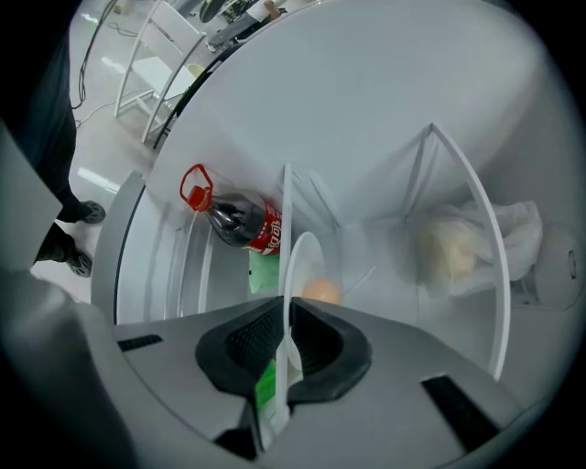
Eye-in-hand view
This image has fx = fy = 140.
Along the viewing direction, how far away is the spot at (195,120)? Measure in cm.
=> 12
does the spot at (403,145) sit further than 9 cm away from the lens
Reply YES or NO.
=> YES.
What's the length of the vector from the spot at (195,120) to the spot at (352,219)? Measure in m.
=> 0.37
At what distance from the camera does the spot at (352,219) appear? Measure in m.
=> 0.35
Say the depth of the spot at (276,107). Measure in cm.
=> 11
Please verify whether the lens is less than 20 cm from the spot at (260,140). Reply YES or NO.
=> YES.
